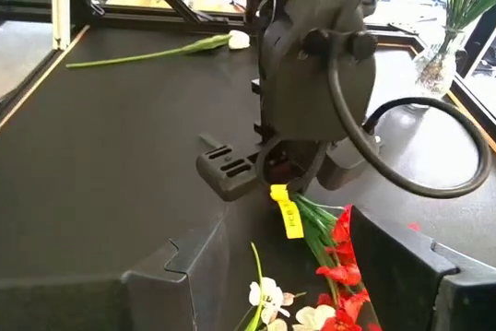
> Would you say the claw sits to the left of the red flower seen at column 346, row 275? (Y/N)
Y
> What horizontal direction in the frame should the white flower seen at column 311, row 317 be shifted so that it lines up with the gripper?
left
> Which vertical direction in the image leads the gripper away from the red flower seen at column 346, row 275?
up
> Which vertical direction in image space increases the gripper's clearance from the white flower seen at column 311, row 317?
up
